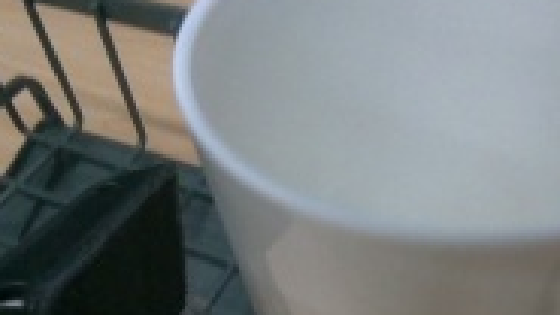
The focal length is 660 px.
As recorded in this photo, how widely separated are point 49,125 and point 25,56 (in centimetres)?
12.7

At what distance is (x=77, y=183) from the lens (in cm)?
23.8

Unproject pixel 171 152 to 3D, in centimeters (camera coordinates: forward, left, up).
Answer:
(29.5, 4.6, 0.2)

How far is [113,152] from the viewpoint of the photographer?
245mm

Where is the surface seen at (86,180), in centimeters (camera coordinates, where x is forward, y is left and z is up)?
(23.8, 6.5, -0.8)

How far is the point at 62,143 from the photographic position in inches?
9.46

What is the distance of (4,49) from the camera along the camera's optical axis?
14.56 inches

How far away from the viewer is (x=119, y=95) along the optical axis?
1.081 ft

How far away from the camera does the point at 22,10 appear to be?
1.301 ft

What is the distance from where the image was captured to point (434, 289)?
0.243 ft

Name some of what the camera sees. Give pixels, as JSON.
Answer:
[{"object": "white cup", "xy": [467, 186]}]

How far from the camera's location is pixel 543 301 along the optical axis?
75mm
